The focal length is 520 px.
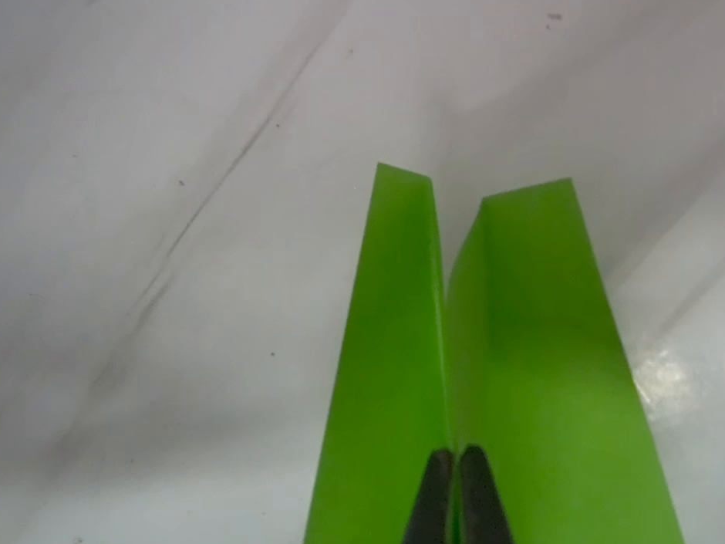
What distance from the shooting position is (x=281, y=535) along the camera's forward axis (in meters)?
0.20

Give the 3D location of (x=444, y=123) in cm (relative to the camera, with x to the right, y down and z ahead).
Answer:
(2.3, -4.0, 13.9)

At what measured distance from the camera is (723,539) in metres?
0.15

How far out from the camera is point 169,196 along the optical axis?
0.18 meters

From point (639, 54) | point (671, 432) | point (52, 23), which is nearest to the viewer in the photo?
point (639, 54)

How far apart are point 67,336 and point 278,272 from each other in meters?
0.09

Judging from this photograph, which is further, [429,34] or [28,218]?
[28,218]

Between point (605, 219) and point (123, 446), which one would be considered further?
point (123, 446)

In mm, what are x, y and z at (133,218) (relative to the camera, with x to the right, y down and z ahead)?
(-73, -18, 184)

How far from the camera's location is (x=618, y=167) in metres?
0.13

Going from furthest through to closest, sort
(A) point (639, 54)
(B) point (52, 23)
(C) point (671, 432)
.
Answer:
(B) point (52, 23)
(C) point (671, 432)
(A) point (639, 54)

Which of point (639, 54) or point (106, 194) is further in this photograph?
point (106, 194)

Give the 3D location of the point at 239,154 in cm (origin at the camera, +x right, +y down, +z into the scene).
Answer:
(-3.6, -3.5, 16.4)

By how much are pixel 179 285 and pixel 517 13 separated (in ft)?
0.44

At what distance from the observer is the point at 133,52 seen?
167 mm

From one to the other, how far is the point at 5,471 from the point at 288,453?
119 millimetres

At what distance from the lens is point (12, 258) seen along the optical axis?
0.21 m

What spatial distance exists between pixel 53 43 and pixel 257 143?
76 mm

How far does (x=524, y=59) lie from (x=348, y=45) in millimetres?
50

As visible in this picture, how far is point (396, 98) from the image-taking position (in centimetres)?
14.2

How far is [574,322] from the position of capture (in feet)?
0.40

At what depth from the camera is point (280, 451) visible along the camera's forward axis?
0.19 metres

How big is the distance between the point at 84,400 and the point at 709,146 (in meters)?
0.22
